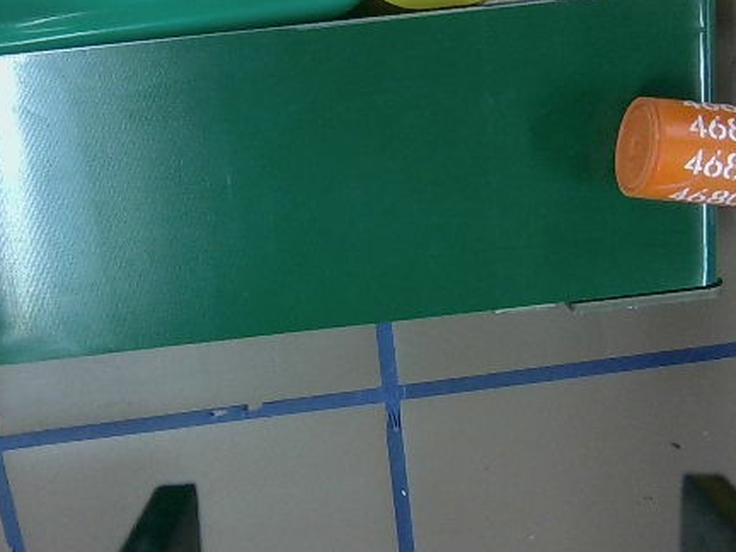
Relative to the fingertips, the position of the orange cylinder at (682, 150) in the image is higher.
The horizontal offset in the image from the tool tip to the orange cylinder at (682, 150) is 0.120 m right.
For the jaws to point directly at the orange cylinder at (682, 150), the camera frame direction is up.
